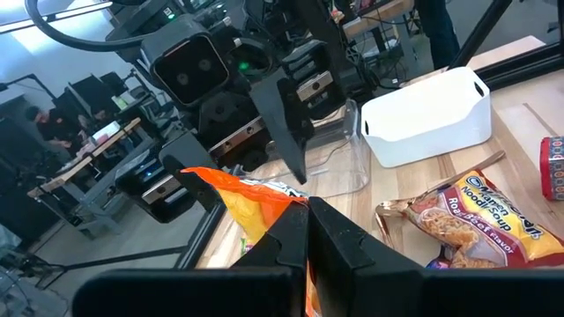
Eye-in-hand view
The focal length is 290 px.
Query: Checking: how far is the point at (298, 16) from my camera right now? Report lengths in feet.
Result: 1.7 ft
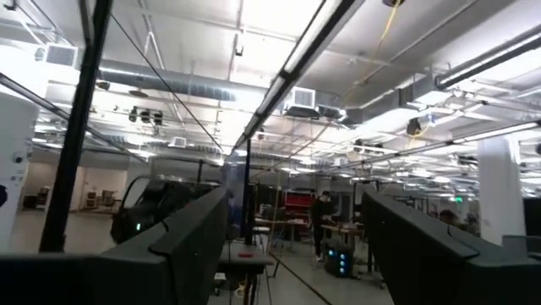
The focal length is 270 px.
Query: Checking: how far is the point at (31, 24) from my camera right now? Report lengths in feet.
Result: 10.2 ft
